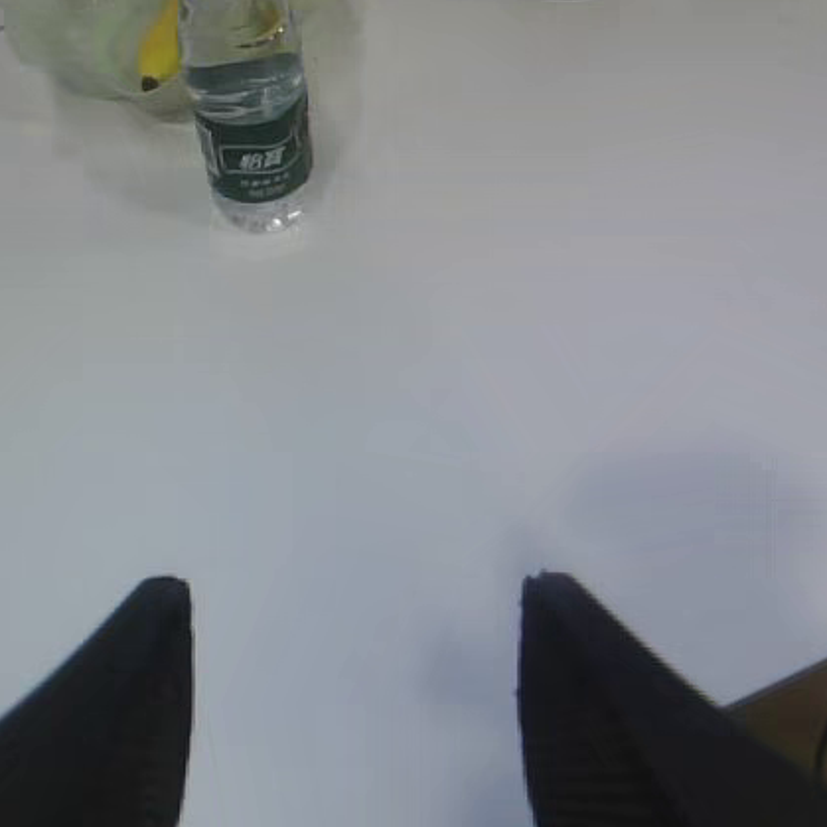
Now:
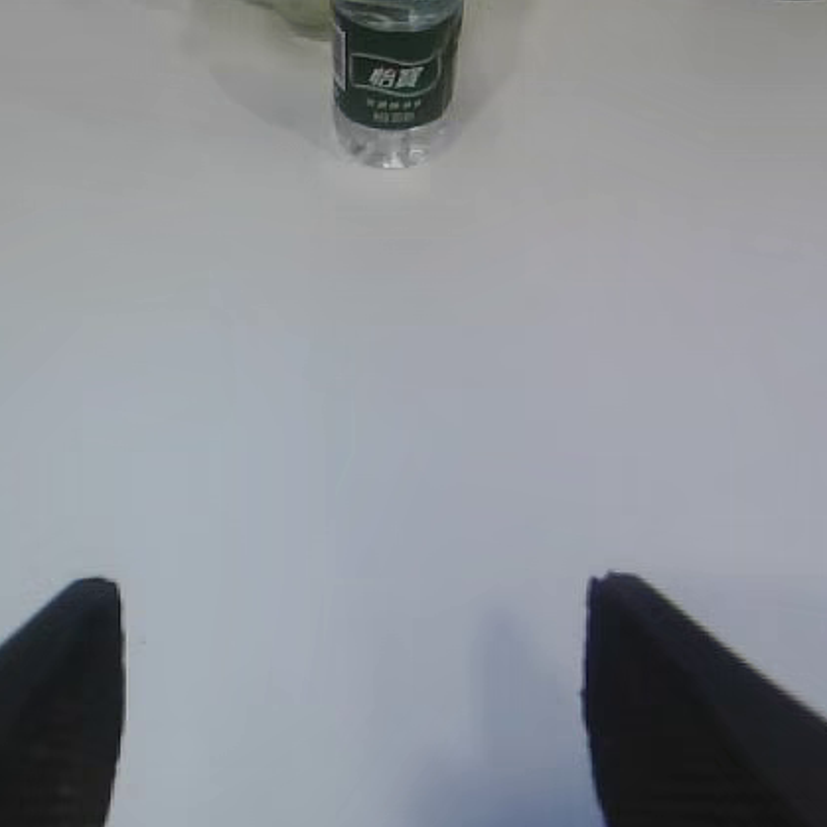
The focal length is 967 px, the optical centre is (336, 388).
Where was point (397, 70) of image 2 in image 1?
[263, 153]
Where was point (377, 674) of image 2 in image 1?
[371, 686]
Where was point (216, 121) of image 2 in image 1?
[106, 221]
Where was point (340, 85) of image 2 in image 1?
[214, 173]
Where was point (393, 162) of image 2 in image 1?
[275, 225]
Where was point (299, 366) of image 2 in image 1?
[238, 433]
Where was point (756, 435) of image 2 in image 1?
[635, 402]
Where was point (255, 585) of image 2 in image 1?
[250, 637]
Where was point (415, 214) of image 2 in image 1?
[306, 269]
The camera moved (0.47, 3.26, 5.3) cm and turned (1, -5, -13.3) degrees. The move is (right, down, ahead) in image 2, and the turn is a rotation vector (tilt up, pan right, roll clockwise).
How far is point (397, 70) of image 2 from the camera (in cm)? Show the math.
Same point in image 1: (263, 153)
Lens distortion: small
Without the rotation = (263, 153) rotated by (-1, 5, 13.3) degrees = (401, 170)
Shift in y = 170 − 70 = 100 px
Pixels from centre = 170 − 388 = -218 px
Depth = (focal length × move down − pixels from centre × move ahead) ÷ shift = (967 × 3.26 − (-218) × 5.3) ÷ 100 = (3152.42 − (-1155.4)) ÷ 100 = 4307.82 ÷ 100 = 43.1 cm
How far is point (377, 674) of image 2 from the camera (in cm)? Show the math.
Same point in image 1: (371, 686)
Lens distortion: small
Without the rotation = (371, 686) rotated by (-1, 5, 13.3) degrees = (383, 715)
Shift in y = 715 − 674 = 41 px
Pixels from centre = 715 − 388 = 327 px
Depth = (focal length × move down − pixels from centre × move ahead) ÷ shift = (967 × 3.26 − 327 × 5.3) ÷ 41 = (3152.42 − 1733.1) ÷ 41 = 1419.32 ÷ 41 = 34.6 cm
